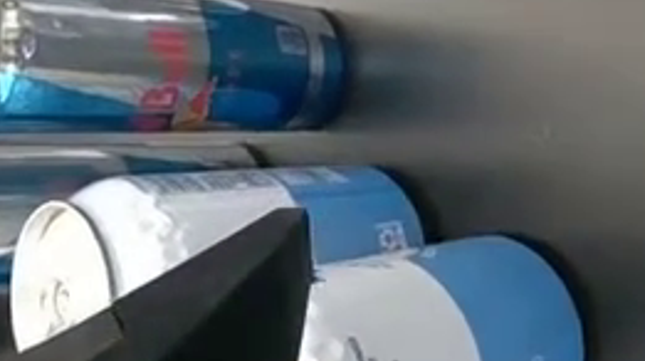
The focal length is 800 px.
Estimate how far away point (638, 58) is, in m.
0.244
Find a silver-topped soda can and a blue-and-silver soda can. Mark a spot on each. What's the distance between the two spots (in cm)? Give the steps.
Silver-topped soda can: at (107, 238), depth: about 21.4 cm
Blue-and-silver soda can: at (63, 50), depth: about 23.5 cm
Difference in the image plane: about 5.6 cm
Depth difference = 23.5 - 21.4 = 2.1 cm
Straight-line distance = sqrt(difference in the image plane^2 + depth difference^2) = sqrt(5.6^2 + 2.1^2) = 6.0 cm
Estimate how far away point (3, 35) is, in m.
0.225
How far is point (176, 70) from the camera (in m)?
0.262
